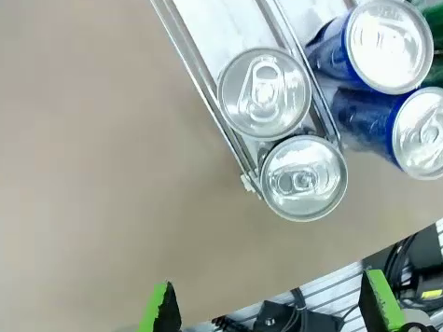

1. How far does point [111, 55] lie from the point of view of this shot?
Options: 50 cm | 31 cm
31 cm
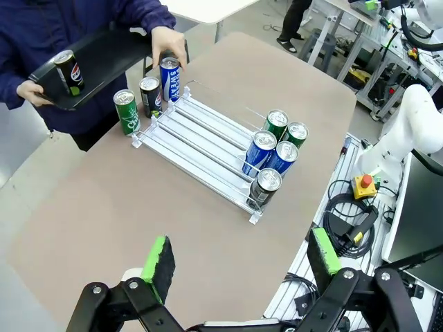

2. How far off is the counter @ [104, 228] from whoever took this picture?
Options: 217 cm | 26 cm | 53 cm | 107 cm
53 cm
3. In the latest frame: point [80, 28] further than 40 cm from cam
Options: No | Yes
Yes
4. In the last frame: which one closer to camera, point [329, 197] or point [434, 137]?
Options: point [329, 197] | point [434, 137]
point [434, 137]
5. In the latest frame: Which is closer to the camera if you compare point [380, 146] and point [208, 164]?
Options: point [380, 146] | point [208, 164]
point [208, 164]
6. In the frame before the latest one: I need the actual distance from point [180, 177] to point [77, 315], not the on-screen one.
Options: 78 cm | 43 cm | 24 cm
24 cm
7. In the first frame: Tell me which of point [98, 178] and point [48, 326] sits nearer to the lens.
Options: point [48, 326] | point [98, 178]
point [98, 178]
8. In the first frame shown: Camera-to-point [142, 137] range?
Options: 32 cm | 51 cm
32 cm
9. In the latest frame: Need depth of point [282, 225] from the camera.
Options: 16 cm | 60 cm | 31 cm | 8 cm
60 cm
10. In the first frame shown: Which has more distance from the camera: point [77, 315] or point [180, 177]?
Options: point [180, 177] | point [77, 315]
point [77, 315]
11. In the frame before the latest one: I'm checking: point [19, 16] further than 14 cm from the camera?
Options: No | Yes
Yes
